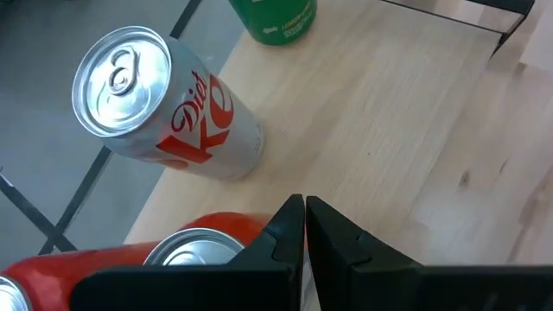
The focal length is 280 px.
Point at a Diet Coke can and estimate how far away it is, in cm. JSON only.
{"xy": [164, 103], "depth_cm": 11.9}
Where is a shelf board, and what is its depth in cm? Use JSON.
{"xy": [390, 130], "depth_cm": 20.9}
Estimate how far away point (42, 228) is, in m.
1.551
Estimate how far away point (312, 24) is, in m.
0.240
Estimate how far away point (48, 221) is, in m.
1.549
